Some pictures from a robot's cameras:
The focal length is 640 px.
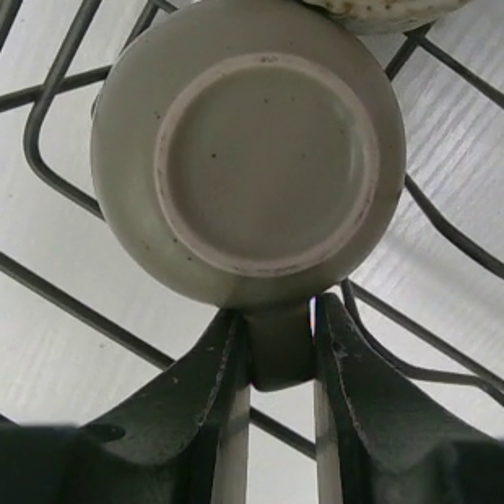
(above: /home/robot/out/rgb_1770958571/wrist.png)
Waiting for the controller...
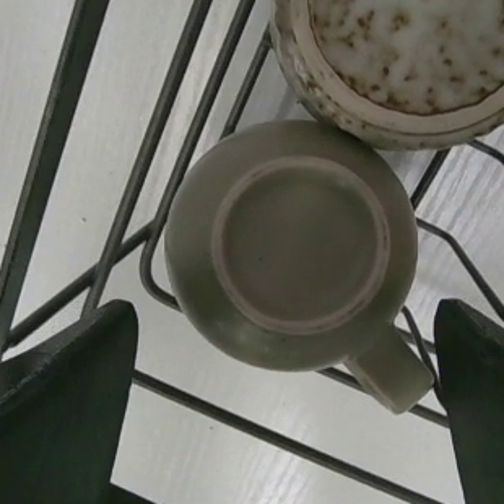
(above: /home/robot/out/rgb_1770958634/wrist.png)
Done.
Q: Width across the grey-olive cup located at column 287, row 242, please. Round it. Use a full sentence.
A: In reality, the grey-olive cup located at column 287, row 242 is 6 cm wide.
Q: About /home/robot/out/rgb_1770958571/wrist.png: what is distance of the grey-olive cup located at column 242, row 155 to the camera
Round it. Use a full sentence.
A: From where the picture was taken, the grey-olive cup located at column 242, row 155 is about 12 cm away.
